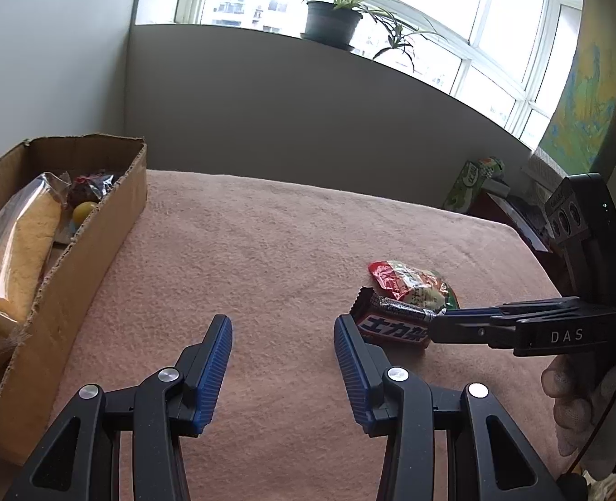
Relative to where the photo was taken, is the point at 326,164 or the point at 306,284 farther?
the point at 326,164

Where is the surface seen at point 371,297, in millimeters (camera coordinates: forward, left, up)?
(178, -42, -30)

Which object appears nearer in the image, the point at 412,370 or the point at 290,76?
the point at 412,370

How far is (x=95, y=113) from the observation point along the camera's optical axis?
39.0 cm

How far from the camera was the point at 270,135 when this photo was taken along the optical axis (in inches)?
27.22

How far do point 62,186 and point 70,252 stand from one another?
2.39 inches

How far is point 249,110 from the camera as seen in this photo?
63.2 centimetres

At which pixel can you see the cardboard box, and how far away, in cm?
(75, 274), 11.3 cm

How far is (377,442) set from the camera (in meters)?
0.136

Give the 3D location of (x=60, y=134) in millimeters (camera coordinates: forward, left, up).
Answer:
(285, 390, 189)

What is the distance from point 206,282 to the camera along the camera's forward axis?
0.191m

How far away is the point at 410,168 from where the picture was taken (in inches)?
33.51

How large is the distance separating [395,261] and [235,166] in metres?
0.592

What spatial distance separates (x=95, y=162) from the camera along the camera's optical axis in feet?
0.663

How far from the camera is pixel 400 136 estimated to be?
0.769 m

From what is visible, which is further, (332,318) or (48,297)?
(332,318)

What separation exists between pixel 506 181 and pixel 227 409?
4.310 feet

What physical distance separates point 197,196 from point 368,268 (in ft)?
0.590
